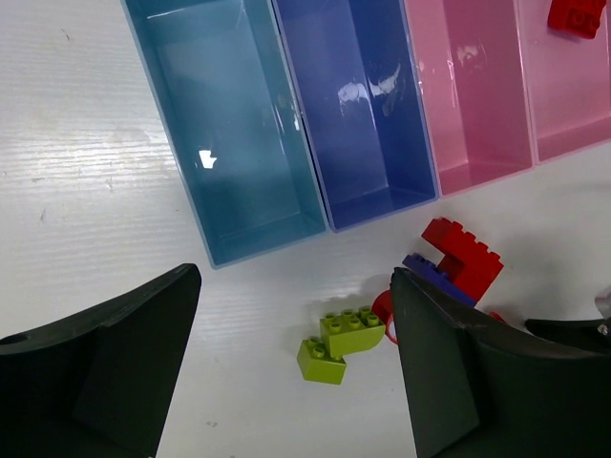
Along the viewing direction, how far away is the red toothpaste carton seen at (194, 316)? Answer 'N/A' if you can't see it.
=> N/A
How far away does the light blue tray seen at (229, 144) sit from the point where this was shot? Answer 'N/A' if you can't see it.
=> Estimated at 271 millimetres.
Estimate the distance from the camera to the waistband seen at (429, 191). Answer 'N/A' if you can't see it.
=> N/A
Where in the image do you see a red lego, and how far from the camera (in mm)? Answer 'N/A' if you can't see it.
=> (463, 255), 302 millimetres
